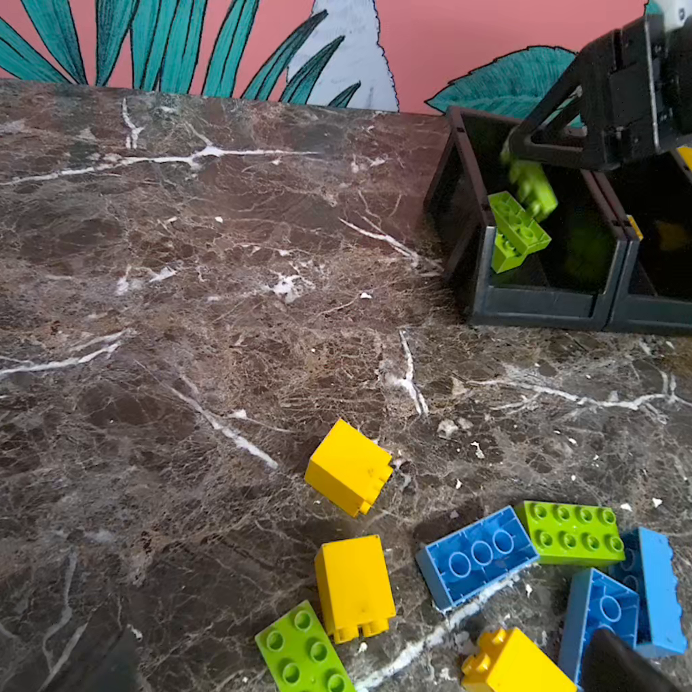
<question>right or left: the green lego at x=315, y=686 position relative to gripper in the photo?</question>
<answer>left</answer>
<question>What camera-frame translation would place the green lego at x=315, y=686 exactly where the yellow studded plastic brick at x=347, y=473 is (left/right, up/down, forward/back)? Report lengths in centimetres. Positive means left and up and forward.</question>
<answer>(-1.5, 9.1, 3.8)</answer>
